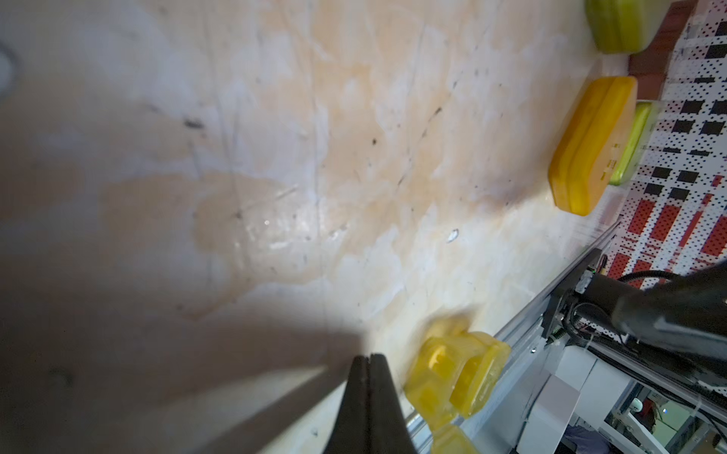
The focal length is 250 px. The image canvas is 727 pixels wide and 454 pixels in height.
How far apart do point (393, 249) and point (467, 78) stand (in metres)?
0.060

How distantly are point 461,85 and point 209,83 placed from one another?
0.075 metres

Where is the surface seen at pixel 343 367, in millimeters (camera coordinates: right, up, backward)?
(-8, -51, -98)

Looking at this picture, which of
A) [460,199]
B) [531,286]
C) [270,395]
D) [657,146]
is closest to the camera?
[270,395]

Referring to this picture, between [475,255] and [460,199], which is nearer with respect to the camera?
[460,199]

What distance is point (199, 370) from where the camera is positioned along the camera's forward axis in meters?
0.061

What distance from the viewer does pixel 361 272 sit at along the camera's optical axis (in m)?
0.086

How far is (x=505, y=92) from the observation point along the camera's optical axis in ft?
0.339

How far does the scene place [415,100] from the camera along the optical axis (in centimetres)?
7.5

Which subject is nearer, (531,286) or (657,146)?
(531,286)

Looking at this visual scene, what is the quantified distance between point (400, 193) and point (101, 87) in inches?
2.73

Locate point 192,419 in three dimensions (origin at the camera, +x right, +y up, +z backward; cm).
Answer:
(-4.4, -4.7, -6.5)

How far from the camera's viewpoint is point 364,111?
66mm

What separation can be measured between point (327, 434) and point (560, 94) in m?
0.194

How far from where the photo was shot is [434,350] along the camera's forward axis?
0.419 ft

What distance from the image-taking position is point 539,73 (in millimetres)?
115

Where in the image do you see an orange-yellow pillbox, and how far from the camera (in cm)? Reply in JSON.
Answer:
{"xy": [590, 145], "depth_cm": 15.3}

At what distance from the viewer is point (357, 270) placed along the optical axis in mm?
84
